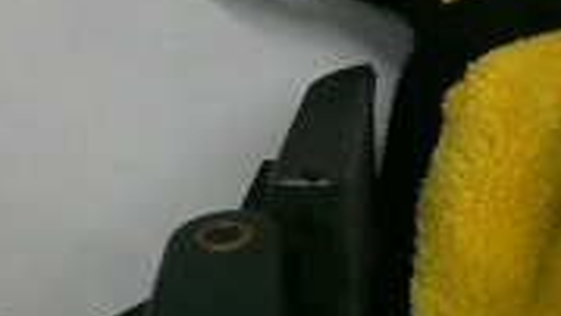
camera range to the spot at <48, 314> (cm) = 11
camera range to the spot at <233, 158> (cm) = 11
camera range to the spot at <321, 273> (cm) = 7
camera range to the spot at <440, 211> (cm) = 8
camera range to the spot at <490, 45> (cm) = 9
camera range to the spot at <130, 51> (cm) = 12
